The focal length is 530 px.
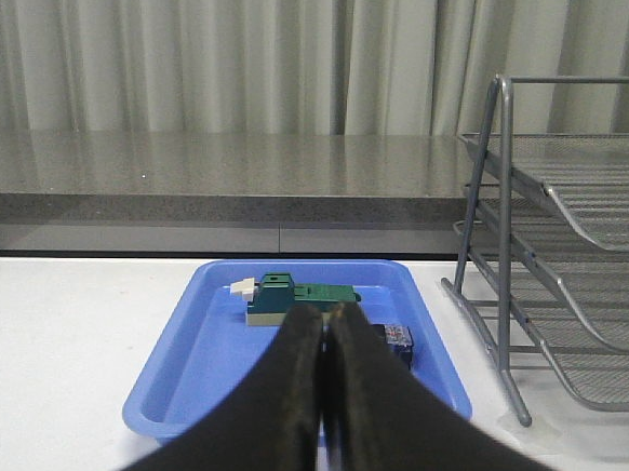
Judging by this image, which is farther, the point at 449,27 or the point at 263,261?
the point at 449,27

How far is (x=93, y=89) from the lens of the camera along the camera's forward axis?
1291mm

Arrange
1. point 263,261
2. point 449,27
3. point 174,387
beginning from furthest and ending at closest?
1. point 449,27
2. point 263,261
3. point 174,387

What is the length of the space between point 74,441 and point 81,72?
1101 mm

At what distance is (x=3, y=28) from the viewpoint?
127.1 centimetres

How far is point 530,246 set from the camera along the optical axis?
0.437 m

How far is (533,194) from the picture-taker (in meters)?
0.427

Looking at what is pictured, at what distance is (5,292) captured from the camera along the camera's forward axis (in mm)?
662

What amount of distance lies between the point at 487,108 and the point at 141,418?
0.399 m

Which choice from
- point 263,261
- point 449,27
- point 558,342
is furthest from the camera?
point 449,27

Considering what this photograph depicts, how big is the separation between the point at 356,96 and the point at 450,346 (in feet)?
2.896

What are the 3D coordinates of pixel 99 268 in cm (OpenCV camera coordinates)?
(-29.2, 4.4, 73.2)

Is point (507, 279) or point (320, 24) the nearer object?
point (507, 279)

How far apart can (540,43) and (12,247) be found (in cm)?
118.1

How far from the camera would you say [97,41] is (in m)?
1.264

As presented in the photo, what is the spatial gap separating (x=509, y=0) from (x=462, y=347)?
3.343 feet

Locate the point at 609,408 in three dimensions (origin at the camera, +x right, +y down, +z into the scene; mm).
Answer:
(208, 122, 379)

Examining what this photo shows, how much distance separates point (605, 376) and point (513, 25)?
1039 mm

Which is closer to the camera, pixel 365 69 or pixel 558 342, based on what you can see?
pixel 558 342

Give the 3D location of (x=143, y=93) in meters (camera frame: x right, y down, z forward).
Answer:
(-0.427, -0.355, 1.322)

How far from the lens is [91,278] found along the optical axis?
2.298 ft

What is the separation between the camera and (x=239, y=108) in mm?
1348

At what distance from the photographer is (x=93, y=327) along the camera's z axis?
0.579m
